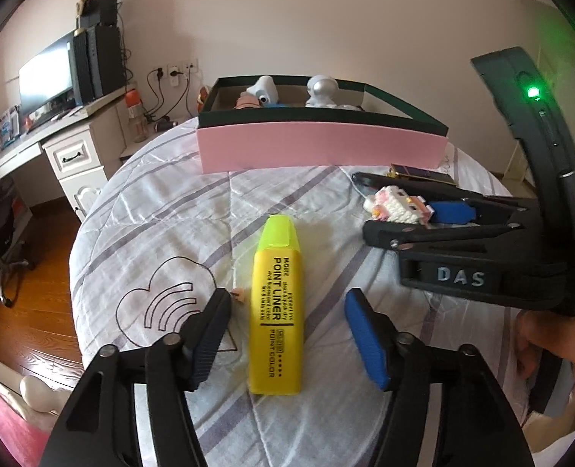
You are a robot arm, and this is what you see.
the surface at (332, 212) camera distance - 167 millimeters
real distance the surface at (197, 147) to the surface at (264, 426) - 256 millimeters
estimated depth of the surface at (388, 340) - 73 millimeters
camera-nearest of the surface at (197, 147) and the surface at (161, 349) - The surface at (161, 349)
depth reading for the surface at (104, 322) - 93 millimeters
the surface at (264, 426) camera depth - 70 millimeters
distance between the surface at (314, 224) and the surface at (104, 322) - 145 millimeters
